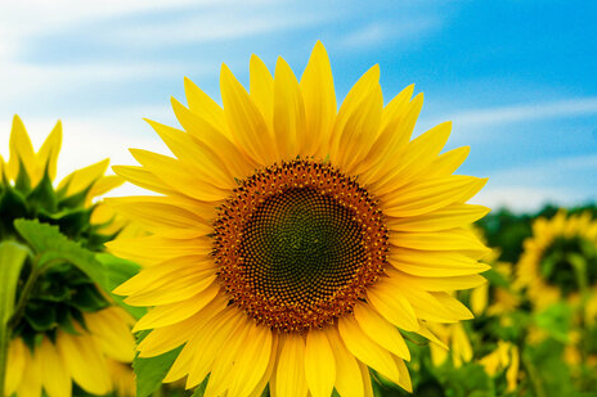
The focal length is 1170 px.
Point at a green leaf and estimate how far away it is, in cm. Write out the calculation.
Position in the image: (61, 249)
Opposite edges: (14, 220), (107, 282)
Size in the image = √((107 - 14)² + (282 - 220)²) = 112 px
True size ≈ 7.4 cm
Distance = focal length · true size / size in the image = 1170 · 7.4 / 112 = 77.3 cm
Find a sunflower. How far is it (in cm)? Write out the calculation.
Position in the image: (297, 240)
Opposite edges: (143, 356), (448, 125)
Size in the image = √((448 - 143)² + (356 - 125)²) = 383 px
True size ≈ 22.2 cm
Distance = focal length · true size / size in the image = 1170 · 22.2 / 383 = 67.8 cm
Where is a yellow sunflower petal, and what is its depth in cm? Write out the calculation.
Position in the image: (318, 102)
Opposite edges: (318, 157), (319, 41)
Size in the image = √((319 - 318)² + (157 - 41)²) = 116 px
True size ≈ 6.5 cm
Distance = focal length · true size / size in the image = 1170 · 6.5 / 116 = 65.6 cm
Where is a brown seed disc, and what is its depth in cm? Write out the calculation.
Position in the image: (299, 246)
Opposite edges: (221, 280), (378, 210)
Size in the image = √((378 - 221)² + (280 - 210)²) = 172 px
True size ≈ 10.4 cm
Distance = focal length · true size / size in the image = 1170 · 10.4 / 172 = 70.7 cm
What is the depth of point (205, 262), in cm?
69.9
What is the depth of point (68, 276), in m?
0.88
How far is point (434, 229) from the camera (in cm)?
68.3
